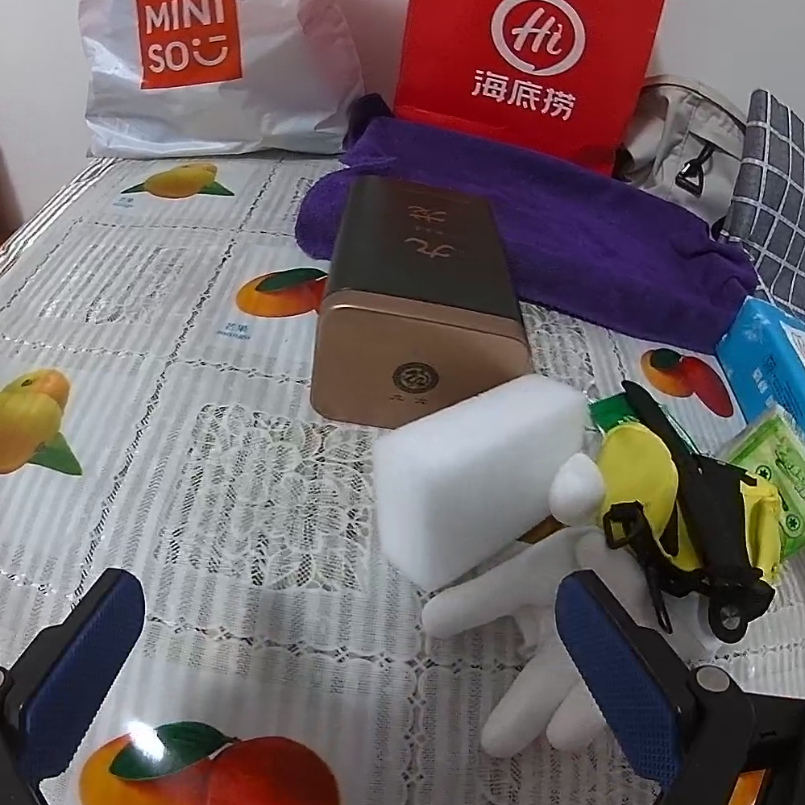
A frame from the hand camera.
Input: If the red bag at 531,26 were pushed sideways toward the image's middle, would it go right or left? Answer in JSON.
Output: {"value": "left"}
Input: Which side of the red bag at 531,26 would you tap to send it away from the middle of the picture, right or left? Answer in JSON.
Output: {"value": "left"}
